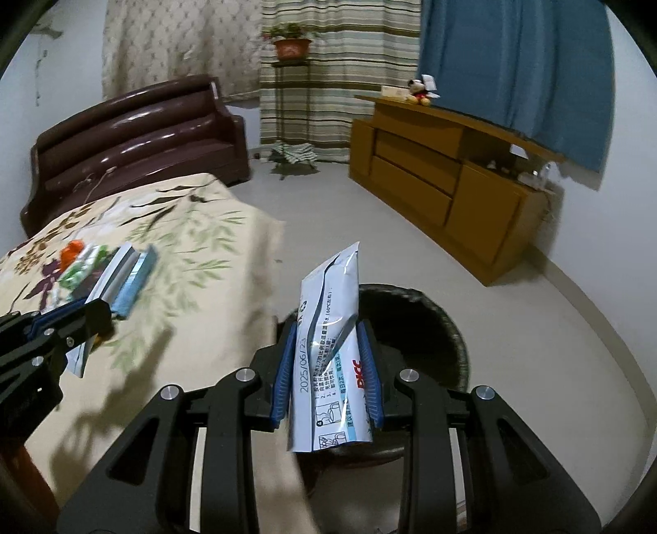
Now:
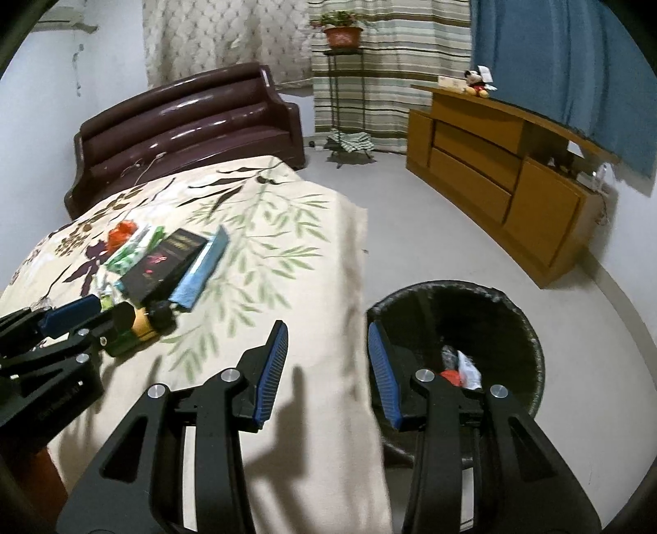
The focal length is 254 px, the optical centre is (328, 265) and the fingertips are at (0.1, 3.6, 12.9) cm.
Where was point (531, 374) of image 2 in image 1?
[453, 368]
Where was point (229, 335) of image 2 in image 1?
[154, 337]
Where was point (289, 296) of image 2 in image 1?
[201, 303]
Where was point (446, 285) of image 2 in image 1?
[365, 288]
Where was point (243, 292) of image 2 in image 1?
[166, 301]
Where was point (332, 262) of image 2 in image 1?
[240, 273]
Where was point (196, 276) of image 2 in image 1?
[131, 288]
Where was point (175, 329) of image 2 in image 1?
[114, 334]
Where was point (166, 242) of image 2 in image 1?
[107, 259]
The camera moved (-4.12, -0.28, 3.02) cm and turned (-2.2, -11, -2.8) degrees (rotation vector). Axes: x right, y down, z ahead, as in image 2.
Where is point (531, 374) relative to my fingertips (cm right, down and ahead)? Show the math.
Same point in image 1: (453, 368)
Lens distortion: too large to triangulate
Estimated depth ≈ 20.5 cm
Right of the camera ≈ 23.7 cm
Down from the camera ≈ 12.7 cm
Offset = (right, down, depth) − fingertips = (23.7, 12.7, 20.5) − (0.1, 3.6, 12.9) = (23.6, 9.1, 7.6) cm
Would closing now pinch that exact spot? no
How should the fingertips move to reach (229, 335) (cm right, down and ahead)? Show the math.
Same point in image 1: (154, 337)
Lens distortion: too large to triangulate
Estimated depth ≈ 15.8 cm
Right of the camera ≈ -6.7 cm
Down from the camera ≈ 4.8 cm
Offset = (right, down, depth) − fingertips = (-6.7, 4.8, 15.8) − (0.1, 3.6, 12.9) = (-6.8, 1.2, 2.9) cm
Would closing now pinch that exact spot? no
